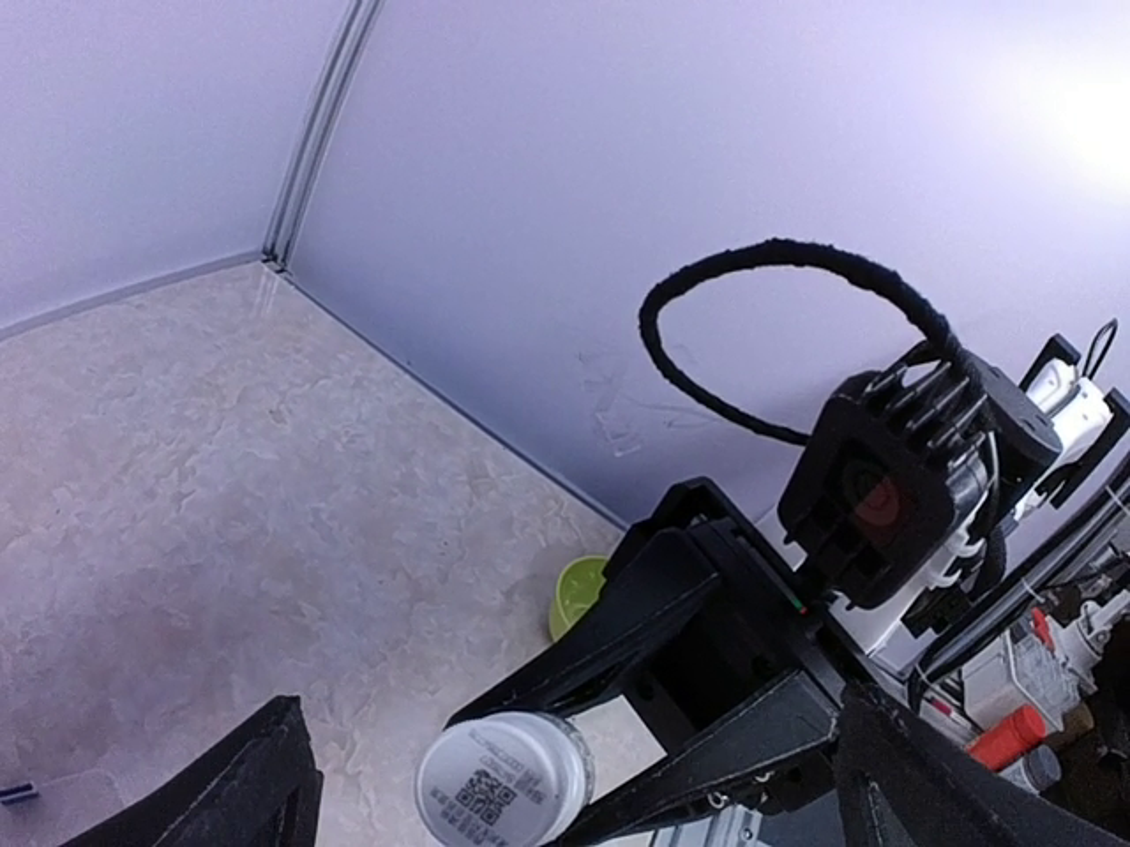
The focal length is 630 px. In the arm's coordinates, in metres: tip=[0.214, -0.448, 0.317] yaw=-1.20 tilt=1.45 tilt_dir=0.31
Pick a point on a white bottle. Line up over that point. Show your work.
White bottle: at (504, 777)
Spot straight below the gripper: (555, 749)
Offset right in the image ≈ -0.007 m
Offset up in the image ≈ -0.005 m
Image right, in the arm's axes = (cos(yaw), sin(yaw)) = (cos(-1.20), sin(-1.20)) = (0.362, -0.932)
Image up, in the arm's axes = (-sin(yaw), cos(yaw)) = (0.932, 0.362)
Move = offset right · image right + offset up · image up = -0.007 · (0.362, -0.932) + (-0.005) · (0.932, 0.362) = (-0.007, 0.005) m
New position = tip + move = (0.214, -0.448) + (-0.007, 0.005) = (0.207, -0.443) m
Length of the move = √((-0.007)² + 0.005²) = 0.009 m
Already lined up (within 0.02 m)? 0.009 < 0.02, so yes
